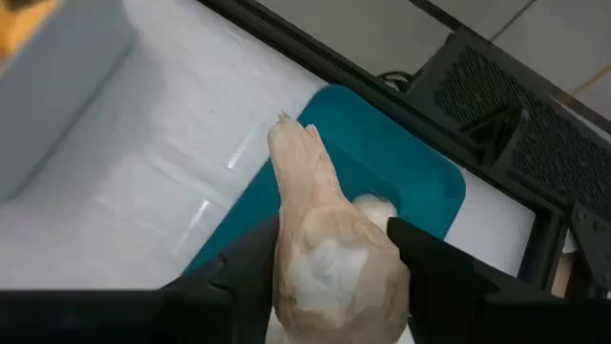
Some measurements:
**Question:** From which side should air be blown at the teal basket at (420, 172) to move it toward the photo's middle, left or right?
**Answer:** right

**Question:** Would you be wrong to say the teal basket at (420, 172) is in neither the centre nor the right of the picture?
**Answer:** yes

